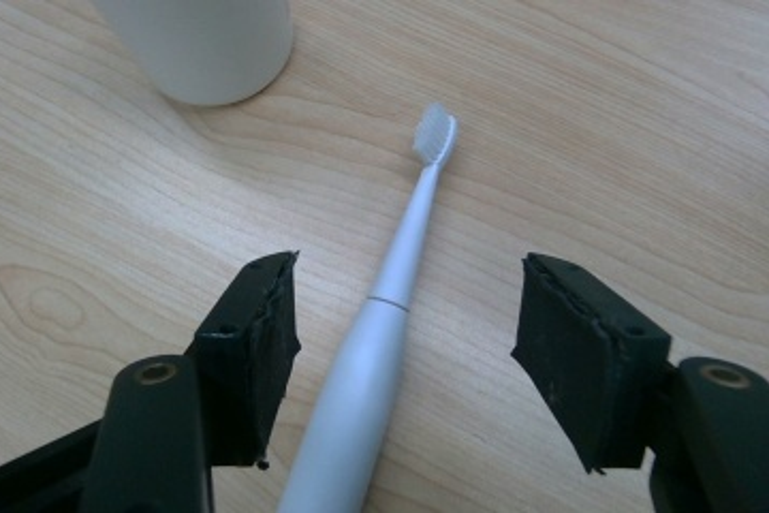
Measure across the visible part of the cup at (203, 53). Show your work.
Actual size ≈ 6.2 cm
Edges: (131, 53), (289, 53)
Size in pixels = 289 - 131 = 158 px
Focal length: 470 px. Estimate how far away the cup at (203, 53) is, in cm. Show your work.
Depth = focal length × actual size / size in pixels = 470 × 6.2 / 158 = 18.4 cm
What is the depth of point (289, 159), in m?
0.20
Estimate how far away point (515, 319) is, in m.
0.17
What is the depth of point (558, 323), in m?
0.09
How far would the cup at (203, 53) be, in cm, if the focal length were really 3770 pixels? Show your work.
Depth = focal length × actual size / size in pixels = 3770 × 6.2 / 158 = 147.9 cm
